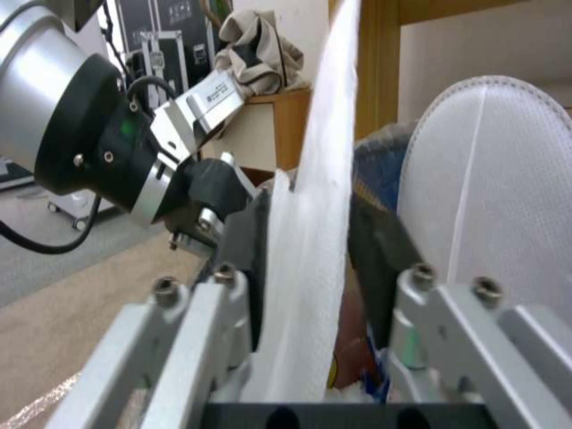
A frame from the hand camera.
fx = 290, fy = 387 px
depth difference (the spot at (160,262) farther than the spot at (469,48)) (millimeters)	234
the spot at (518,188) vs the spot at (139,260) farther	spot at (139,260)
the spot at (448,178) to the spot at (404,99) dist (millimeters)	909
the spot at (404,99) z-depth (millimeters)	987
Euclidean the spot at (160,262)–the spot at (469,48) (millimeters)	1150
viewer distance to the spot at (510,271) (millimeters)	154
distance from camera to the spot at (448,178) (millimeters)	177
the spot at (510,271) to the spot at (139,260) straight line (millimeters)	1194
